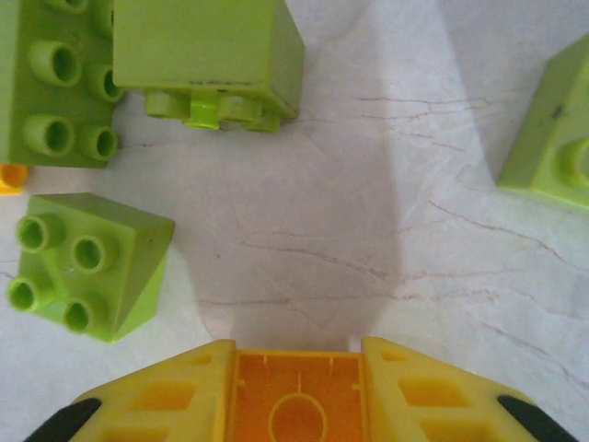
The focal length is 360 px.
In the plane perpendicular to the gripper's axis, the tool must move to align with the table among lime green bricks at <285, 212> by 0cm left and 3cm up.
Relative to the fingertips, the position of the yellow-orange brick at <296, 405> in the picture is lower.
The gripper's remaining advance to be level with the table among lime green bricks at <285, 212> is 2cm.
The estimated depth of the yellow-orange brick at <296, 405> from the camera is 8cm.
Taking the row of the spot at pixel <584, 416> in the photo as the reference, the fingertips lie above it.
